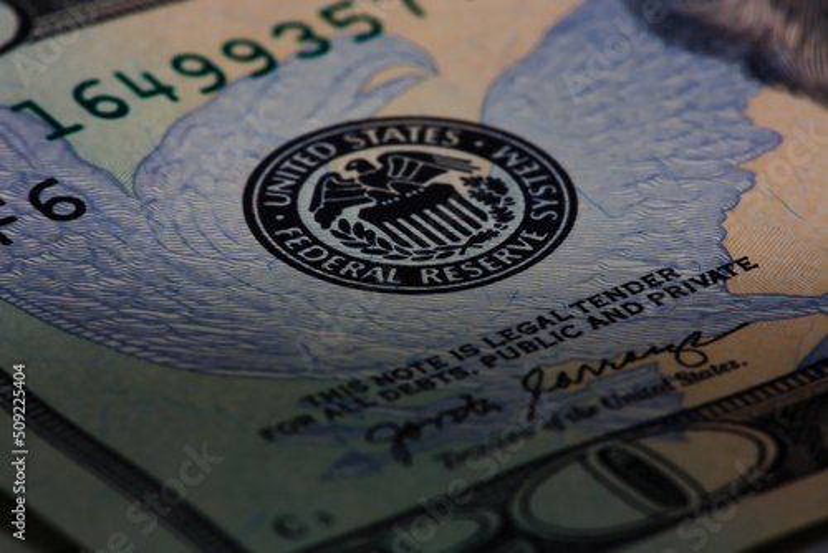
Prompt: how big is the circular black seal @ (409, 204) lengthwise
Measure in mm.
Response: 17

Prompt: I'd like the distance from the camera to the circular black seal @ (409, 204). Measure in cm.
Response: 9.2

